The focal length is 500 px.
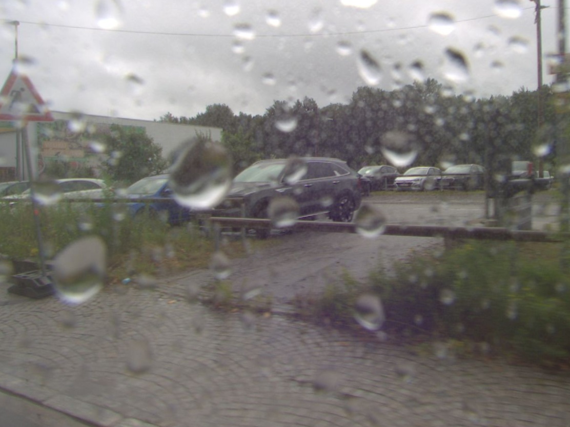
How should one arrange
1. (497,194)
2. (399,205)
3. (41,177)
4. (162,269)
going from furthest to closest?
1. (41,177)
2. (399,205)
3. (162,269)
4. (497,194)

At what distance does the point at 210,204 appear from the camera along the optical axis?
10.1m

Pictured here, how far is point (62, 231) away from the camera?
9049 mm

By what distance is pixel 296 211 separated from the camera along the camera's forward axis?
1139cm

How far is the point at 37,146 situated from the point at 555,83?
51523 mm

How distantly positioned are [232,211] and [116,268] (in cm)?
295

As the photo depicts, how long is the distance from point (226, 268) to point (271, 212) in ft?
9.19

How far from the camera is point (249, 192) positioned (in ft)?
34.3

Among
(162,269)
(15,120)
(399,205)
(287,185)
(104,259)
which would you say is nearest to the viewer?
(15,120)

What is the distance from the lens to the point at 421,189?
25804mm

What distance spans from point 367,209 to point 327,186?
578 cm

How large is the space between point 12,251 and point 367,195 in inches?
698

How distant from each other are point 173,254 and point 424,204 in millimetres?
12806

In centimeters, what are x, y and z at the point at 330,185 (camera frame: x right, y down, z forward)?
(113, -68, 1232)

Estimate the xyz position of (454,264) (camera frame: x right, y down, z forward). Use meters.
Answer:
(1.62, 0.47, 4.69)

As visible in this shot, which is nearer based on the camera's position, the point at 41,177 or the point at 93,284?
the point at 93,284

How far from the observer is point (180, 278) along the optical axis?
752cm

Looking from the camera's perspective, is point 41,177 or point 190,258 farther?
point 41,177

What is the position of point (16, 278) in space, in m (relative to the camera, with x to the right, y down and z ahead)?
(-4.07, 0.94, 8.13)

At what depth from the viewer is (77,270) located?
736 cm

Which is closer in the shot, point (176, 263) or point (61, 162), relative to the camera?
point (176, 263)

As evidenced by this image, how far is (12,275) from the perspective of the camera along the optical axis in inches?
331

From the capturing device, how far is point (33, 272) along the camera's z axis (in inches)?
310
